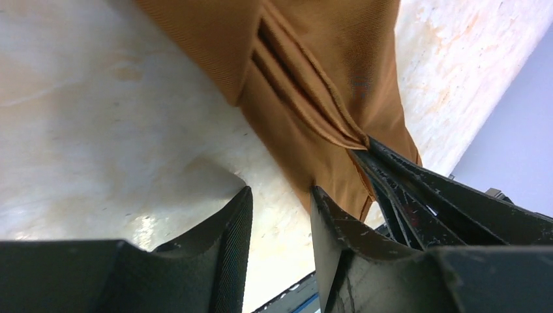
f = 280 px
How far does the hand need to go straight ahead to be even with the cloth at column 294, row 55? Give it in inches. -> 0.9 in
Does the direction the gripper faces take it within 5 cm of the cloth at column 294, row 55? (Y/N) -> N
